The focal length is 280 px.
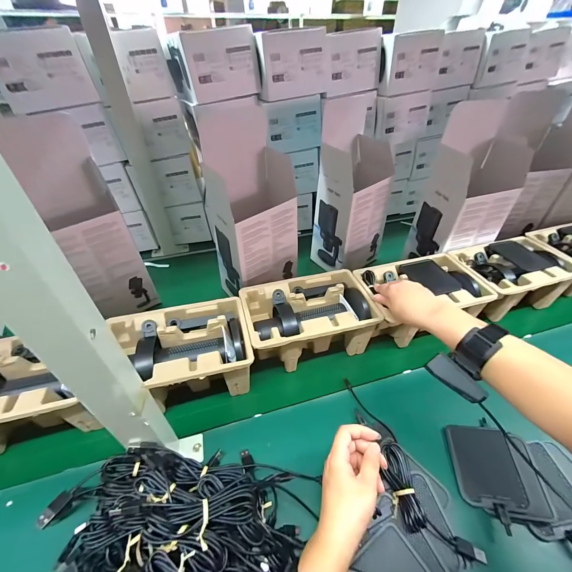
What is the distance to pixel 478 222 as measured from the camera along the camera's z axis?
58.4cm

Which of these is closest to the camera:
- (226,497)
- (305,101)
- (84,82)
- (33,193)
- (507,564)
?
(226,497)

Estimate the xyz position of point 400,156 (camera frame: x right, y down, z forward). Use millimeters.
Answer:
(331, -377, 815)

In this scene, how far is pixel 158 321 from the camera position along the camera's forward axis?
46.9 centimetres

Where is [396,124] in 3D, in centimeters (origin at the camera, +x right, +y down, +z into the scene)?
(29.1, -42.3, 73.9)

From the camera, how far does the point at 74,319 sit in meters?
0.20

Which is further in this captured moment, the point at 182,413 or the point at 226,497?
the point at 182,413

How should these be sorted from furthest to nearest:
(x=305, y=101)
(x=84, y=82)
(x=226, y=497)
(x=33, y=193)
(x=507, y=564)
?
(x=305, y=101) > (x=84, y=82) > (x=33, y=193) > (x=507, y=564) > (x=226, y=497)

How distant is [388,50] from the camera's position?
2.121 ft

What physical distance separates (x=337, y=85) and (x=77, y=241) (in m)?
0.64

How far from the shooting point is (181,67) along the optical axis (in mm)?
576

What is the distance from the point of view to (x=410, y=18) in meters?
1.73

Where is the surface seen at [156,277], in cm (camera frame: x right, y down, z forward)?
(-34.2, -2.1, 74.2)

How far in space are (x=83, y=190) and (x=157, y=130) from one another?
210 mm

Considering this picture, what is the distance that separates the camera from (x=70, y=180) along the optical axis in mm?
529

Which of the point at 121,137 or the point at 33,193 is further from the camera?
the point at 121,137

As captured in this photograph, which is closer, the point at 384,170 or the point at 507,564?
the point at 507,564

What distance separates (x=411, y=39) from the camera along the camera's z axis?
637mm

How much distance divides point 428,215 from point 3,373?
2.710 feet

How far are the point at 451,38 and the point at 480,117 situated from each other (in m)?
0.23

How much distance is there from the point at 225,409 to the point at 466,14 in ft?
6.95

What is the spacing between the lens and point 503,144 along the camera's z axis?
60.1 cm

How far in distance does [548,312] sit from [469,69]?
65.8cm
